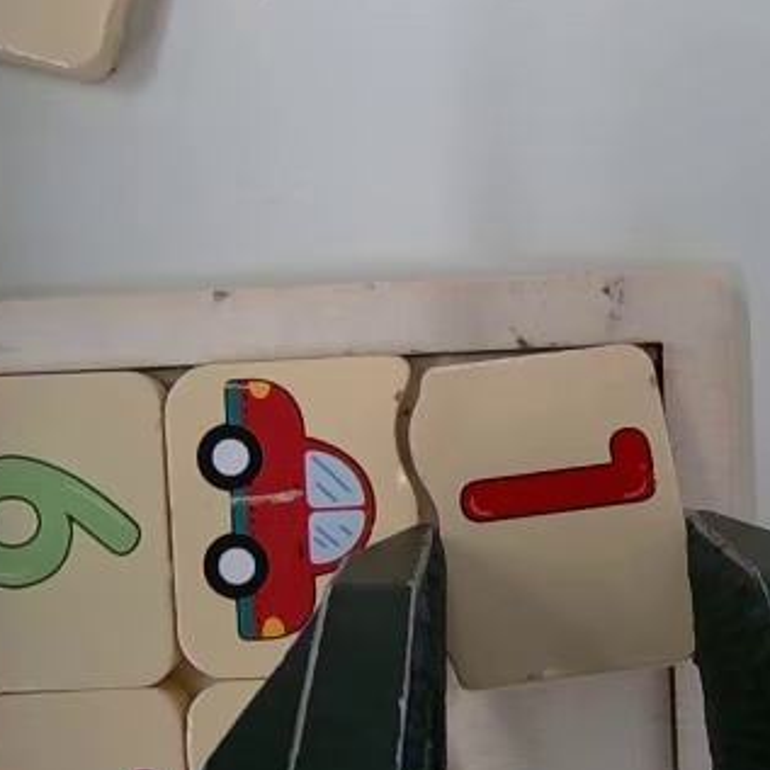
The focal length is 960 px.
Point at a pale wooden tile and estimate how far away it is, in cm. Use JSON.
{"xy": [40, 470], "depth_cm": 10.9}
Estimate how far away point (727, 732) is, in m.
0.09
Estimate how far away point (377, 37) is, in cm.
11.2
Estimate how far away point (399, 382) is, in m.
0.11
